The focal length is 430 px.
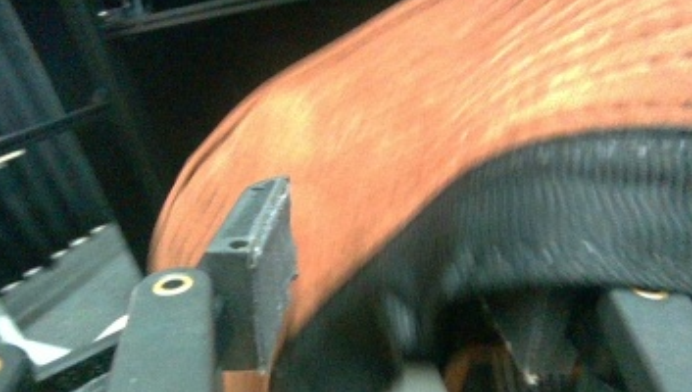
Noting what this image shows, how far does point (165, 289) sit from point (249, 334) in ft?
0.063

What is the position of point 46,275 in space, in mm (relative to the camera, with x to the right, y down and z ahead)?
(-1472, 390, 2059)

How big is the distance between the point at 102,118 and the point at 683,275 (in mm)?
1483

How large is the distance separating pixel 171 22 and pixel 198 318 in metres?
1.248

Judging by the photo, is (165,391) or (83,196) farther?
(83,196)

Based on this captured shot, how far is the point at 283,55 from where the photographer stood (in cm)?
113.6

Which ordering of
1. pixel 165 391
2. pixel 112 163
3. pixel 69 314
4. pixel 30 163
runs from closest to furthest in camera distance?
pixel 165 391, pixel 112 163, pixel 69 314, pixel 30 163

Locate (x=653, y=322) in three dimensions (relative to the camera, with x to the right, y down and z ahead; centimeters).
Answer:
(4.6, 1.9, 6.3)

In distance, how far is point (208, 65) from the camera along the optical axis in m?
1.215

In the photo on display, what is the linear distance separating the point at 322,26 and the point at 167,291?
108.1 cm

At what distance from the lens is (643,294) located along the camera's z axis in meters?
0.067

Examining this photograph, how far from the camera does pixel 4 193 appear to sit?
1943 mm

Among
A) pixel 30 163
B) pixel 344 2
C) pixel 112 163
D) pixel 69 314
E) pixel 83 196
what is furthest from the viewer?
pixel 83 196

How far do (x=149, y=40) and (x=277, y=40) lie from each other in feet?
1.325

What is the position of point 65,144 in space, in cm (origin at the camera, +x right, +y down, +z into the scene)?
(-146.4, -27.1, 219.7)

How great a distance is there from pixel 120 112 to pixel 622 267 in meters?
1.426

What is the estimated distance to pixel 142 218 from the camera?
144.4 centimetres

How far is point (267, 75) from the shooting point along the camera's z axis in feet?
3.874

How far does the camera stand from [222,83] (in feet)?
4.051

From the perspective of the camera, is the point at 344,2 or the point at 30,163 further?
the point at 30,163

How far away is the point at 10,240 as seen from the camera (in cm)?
197.3

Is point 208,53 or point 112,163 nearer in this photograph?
point 208,53

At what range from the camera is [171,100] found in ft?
4.319
